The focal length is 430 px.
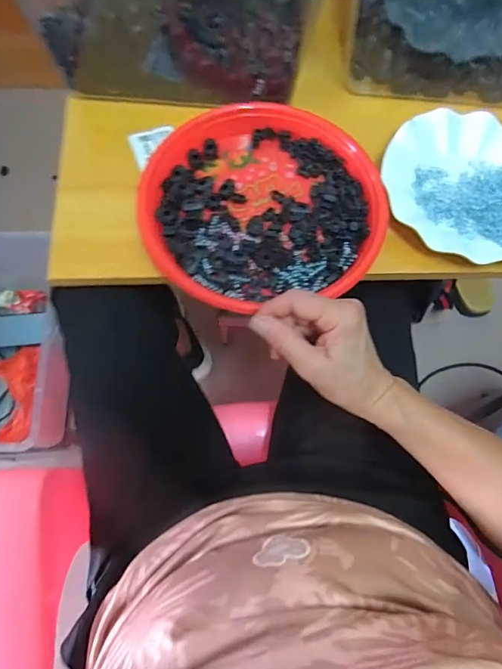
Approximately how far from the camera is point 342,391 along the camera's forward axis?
0.335 m

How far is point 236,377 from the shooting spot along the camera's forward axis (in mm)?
920

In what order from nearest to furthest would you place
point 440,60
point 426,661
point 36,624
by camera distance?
point 426,661
point 36,624
point 440,60

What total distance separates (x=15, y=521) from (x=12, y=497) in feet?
0.062

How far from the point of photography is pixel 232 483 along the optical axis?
0.450m

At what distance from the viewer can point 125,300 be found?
48.3cm

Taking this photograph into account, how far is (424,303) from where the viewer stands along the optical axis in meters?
0.806

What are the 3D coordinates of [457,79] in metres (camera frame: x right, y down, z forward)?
(0.241, -0.297, 0.522)

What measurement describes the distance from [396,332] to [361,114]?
0.292 m

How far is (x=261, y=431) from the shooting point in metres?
0.567

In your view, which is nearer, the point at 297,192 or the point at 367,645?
the point at 367,645

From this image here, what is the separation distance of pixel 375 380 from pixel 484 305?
0.756 m

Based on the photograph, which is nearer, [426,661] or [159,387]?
[426,661]

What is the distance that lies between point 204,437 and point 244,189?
0.287 m

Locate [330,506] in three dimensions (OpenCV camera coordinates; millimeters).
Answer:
(64, 140, 341)

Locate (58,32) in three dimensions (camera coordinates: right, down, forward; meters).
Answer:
(-0.191, -0.300, 0.454)

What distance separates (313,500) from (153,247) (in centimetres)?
27.3

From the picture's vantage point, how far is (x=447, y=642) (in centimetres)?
21.0

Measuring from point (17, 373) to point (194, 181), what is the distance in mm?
396

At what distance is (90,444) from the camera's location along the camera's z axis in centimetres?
45.7

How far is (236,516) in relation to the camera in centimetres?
33.7

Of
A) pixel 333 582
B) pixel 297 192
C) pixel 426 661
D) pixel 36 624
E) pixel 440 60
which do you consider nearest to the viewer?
pixel 426 661
